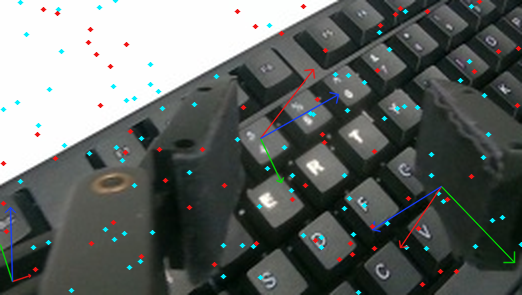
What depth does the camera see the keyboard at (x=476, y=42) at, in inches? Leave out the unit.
6.6
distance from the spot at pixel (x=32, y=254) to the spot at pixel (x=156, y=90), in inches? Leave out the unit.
4.2
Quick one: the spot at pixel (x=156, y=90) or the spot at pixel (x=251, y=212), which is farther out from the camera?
spot at pixel (x=156, y=90)
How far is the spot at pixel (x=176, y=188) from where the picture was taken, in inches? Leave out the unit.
3.2
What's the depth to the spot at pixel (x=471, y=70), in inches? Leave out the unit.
6.3
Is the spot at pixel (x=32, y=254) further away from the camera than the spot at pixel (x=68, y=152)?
Nope.
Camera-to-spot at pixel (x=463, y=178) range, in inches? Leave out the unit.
3.3
